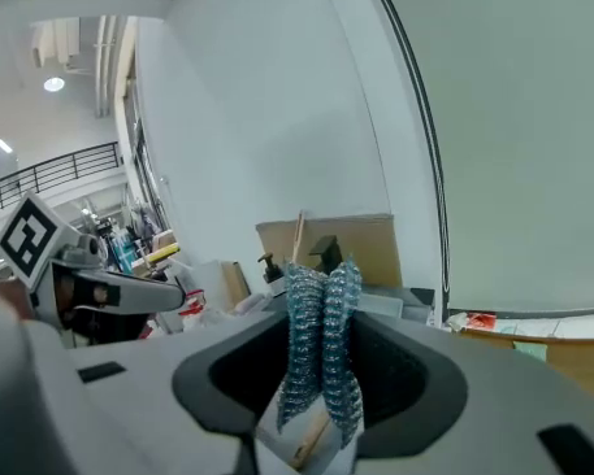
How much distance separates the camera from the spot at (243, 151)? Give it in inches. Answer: 30.3 inches
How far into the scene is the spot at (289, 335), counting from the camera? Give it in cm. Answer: 9.5 centimetres
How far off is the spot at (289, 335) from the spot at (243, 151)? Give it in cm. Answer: 81.9 centimetres
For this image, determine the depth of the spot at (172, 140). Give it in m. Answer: 1.264 metres
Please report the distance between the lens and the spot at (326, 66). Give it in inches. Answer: 16.5 inches
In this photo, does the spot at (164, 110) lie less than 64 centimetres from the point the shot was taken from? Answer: no
